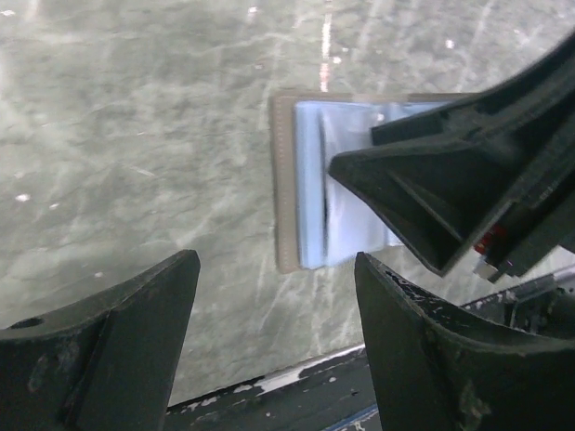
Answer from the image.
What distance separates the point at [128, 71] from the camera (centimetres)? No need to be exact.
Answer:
Estimated at 16cm.
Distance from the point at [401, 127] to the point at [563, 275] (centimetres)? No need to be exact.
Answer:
Somewhere around 42cm.
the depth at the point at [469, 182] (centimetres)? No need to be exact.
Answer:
It's 15cm away.
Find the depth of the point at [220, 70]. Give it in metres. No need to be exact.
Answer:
It's roughly 0.18m from the lens.
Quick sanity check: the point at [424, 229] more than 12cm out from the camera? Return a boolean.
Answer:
true
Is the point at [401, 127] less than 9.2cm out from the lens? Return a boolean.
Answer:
false
